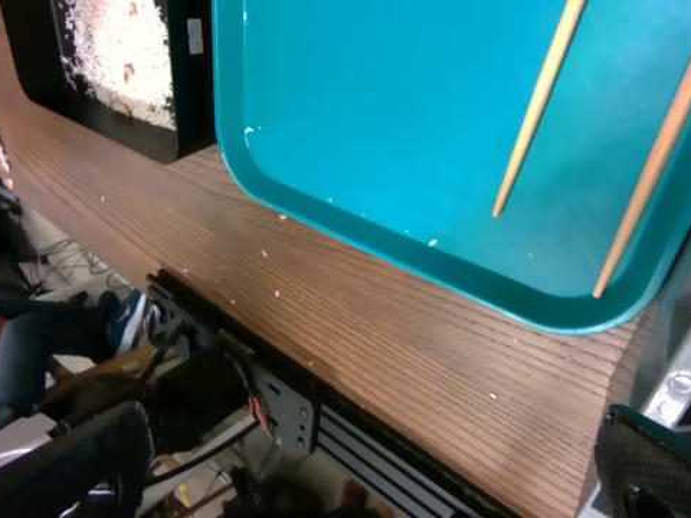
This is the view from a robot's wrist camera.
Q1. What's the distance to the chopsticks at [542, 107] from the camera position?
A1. roughly 21.5 cm

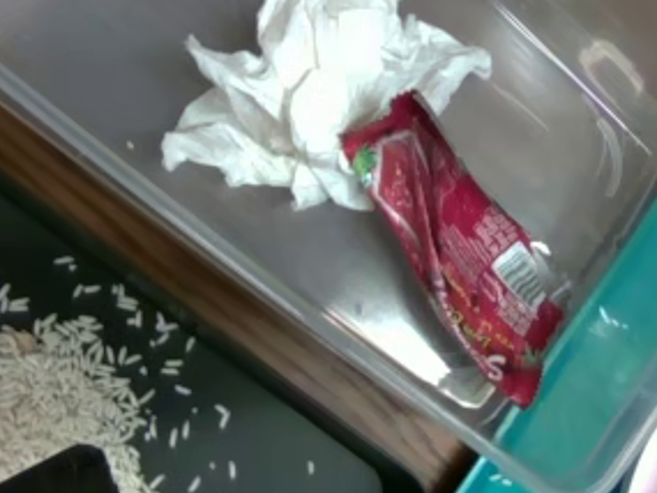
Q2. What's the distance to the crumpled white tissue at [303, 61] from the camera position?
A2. roughly 27.7 cm

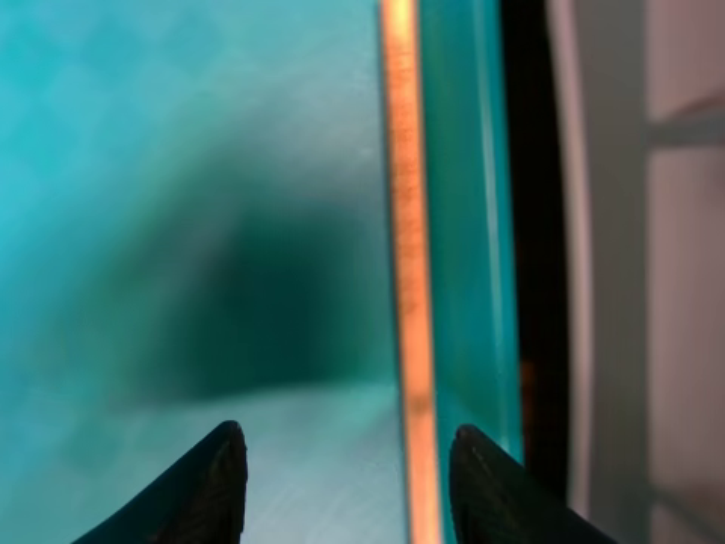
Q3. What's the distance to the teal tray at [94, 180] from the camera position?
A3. roughly 10.9 cm

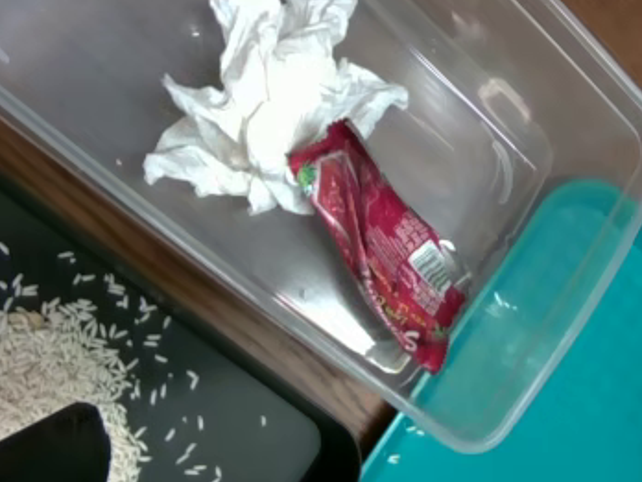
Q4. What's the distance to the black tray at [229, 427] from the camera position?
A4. roughly 31.8 cm

